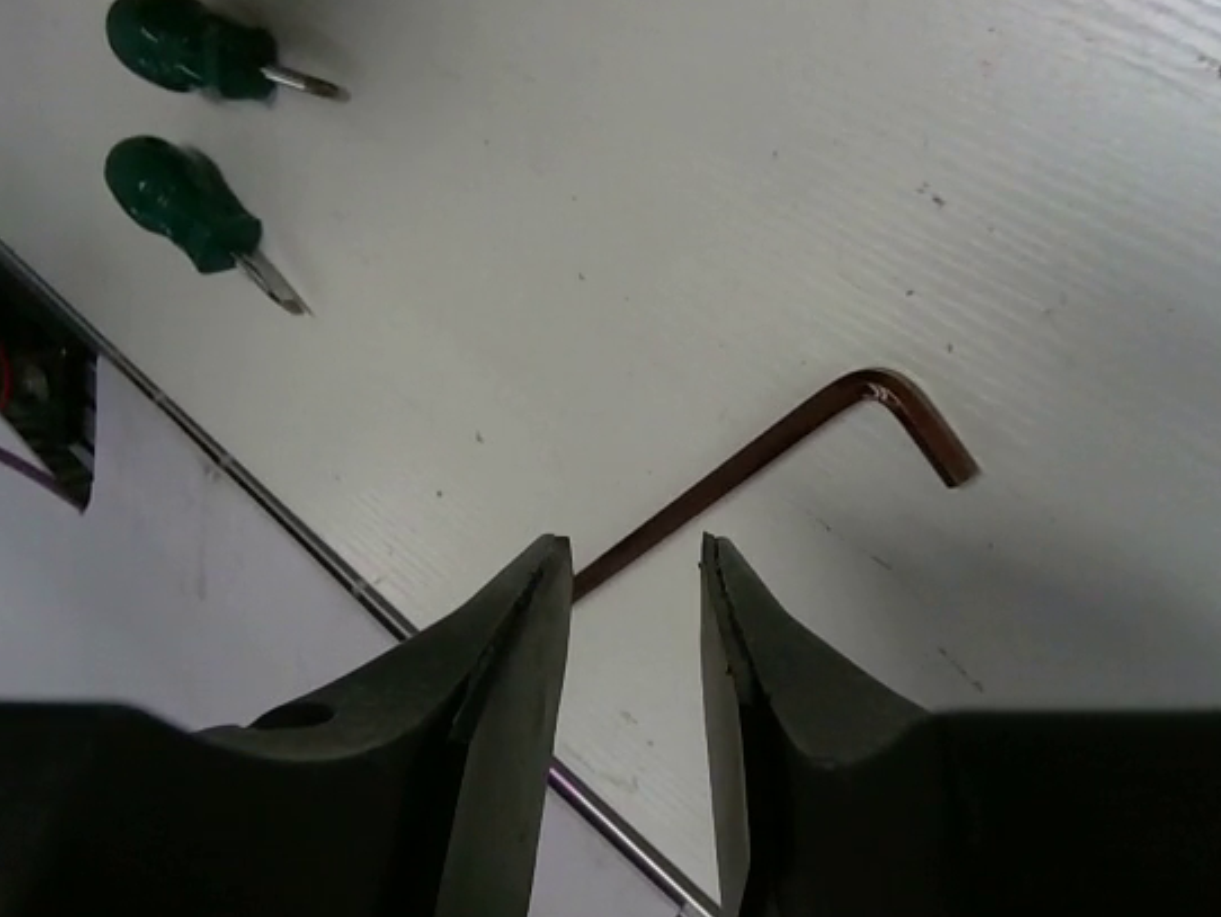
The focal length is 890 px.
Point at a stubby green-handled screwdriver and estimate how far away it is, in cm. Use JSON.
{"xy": [179, 43], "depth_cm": 30.6}
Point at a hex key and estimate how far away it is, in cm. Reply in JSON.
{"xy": [884, 386], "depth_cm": 23.0}
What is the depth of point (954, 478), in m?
0.227
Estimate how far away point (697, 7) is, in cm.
23.0
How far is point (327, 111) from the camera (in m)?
0.314
